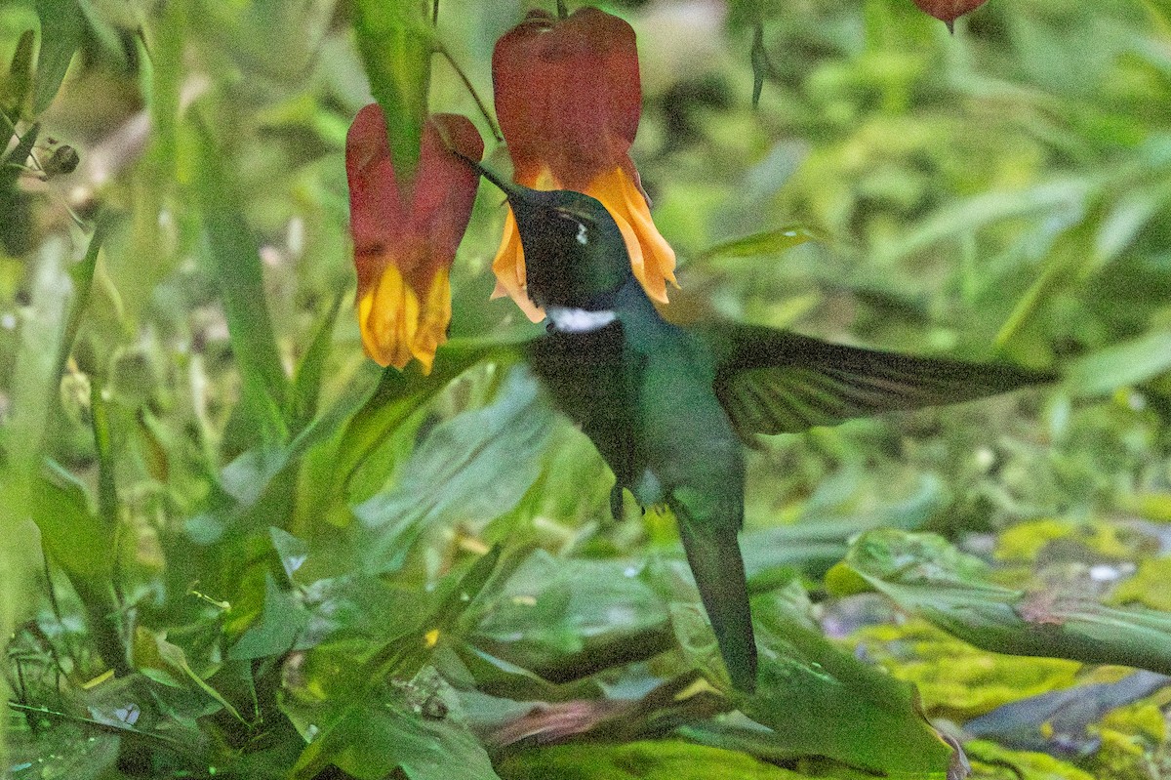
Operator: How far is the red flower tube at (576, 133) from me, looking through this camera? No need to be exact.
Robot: I'd say 27cm.
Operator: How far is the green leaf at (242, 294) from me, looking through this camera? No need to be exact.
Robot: I'd say 31cm.
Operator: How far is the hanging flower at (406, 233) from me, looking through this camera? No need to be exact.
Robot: I'd say 28cm.
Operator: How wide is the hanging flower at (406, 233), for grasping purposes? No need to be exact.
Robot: 2cm
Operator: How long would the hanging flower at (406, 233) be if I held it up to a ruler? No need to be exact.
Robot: Maybe 5cm.
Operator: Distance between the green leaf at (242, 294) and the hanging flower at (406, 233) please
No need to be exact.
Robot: My estimate is 5cm.
